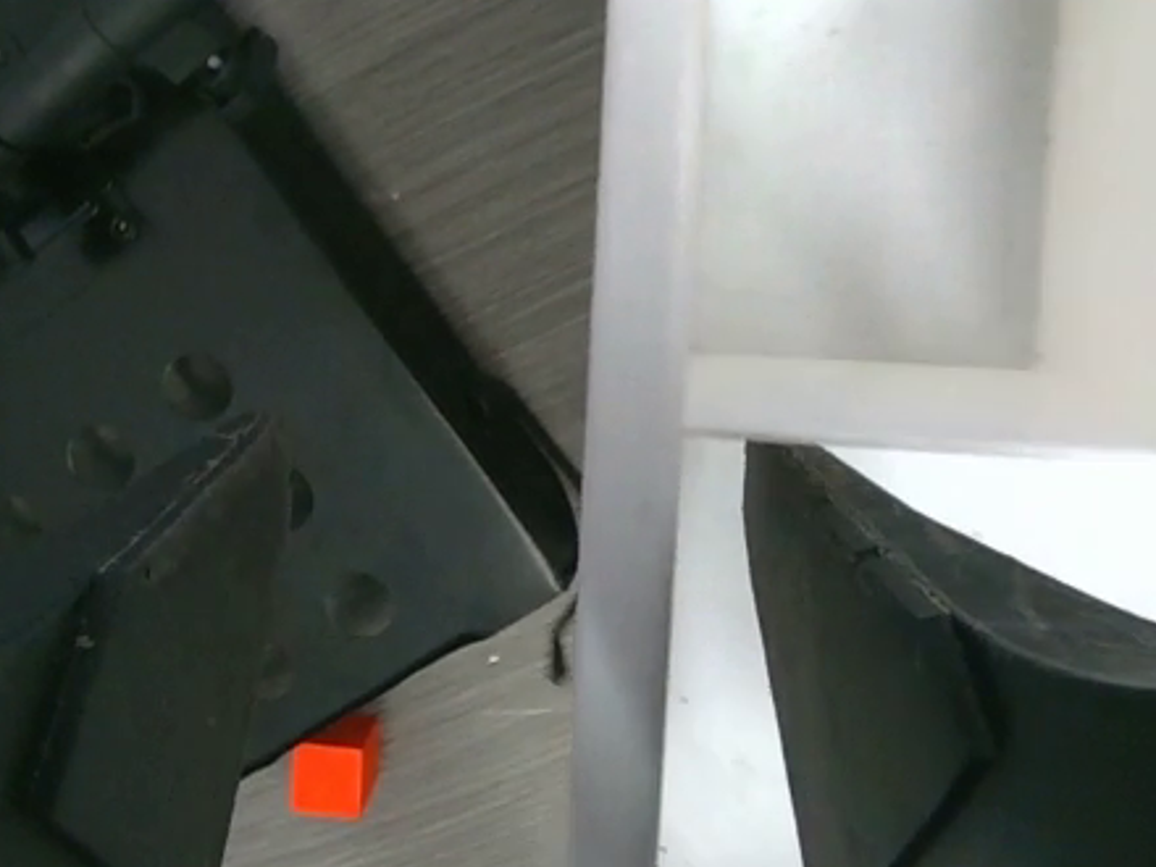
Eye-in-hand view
Q: the small block at (x=332, y=763), width
A: Maybe 2.8 cm.
Q: What depth does the camera see the small block at (x=332, y=763) at?
A: Looks like 37.5 cm.
